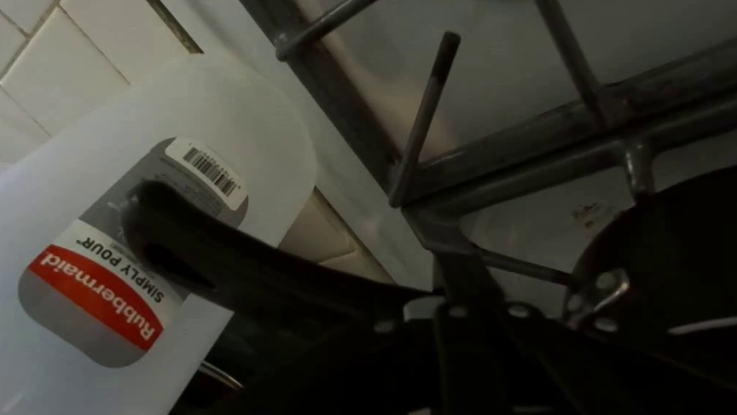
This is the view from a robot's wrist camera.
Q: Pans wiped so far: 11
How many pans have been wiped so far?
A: So far, 11 pans have been wiped.
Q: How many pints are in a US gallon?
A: 8 pints
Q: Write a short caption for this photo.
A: Cookware crowded on a stovetop
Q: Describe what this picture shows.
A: Dark pans with riveted handles sit by a metal stove grate, next to a pale plastic container with a red, white and grey label.
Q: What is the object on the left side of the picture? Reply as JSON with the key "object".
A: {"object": "white plastic Rubbermaid container"}
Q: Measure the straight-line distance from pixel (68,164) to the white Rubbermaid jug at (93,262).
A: 5.0 cm
